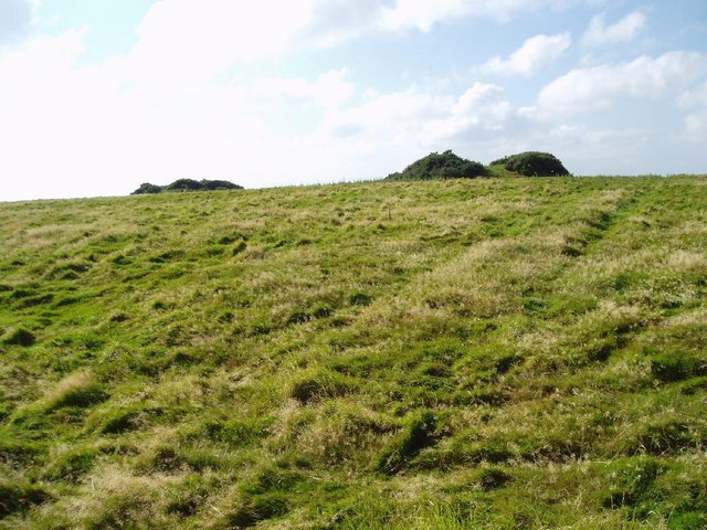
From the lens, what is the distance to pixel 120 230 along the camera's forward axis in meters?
29.3

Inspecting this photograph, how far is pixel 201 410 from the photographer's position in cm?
1054

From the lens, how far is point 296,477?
7.96 metres

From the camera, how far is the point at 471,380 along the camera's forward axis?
10227 millimetres

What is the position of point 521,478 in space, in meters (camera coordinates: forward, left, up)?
(7.17, -2.43, -3.08)

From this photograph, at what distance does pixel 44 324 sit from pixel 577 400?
1710 centimetres

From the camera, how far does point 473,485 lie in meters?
7.16

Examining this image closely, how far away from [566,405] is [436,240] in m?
13.7

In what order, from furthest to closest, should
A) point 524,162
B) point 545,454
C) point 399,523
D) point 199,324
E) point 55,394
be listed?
1. point 524,162
2. point 199,324
3. point 55,394
4. point 545,454
5. point 399,523

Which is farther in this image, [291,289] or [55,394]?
[291,289]

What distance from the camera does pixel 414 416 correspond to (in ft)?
29.4

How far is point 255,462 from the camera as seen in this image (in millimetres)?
8430

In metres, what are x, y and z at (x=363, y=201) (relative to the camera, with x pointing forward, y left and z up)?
(34.16, -0.72, 4.37)

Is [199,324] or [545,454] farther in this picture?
[199,324]

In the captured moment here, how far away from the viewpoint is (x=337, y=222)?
89.4 feet

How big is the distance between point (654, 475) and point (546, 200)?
997 inches

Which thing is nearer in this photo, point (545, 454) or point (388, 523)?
point (388, 523)

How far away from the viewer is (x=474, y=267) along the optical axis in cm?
1677

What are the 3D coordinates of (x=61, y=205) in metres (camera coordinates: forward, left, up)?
(44.50, 26.17, 5.29)

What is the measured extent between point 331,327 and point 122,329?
7.00 meters

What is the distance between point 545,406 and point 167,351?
9.79 meters

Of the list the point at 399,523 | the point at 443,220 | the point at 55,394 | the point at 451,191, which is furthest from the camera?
the point at 451,191

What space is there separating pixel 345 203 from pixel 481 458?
26.9 meters
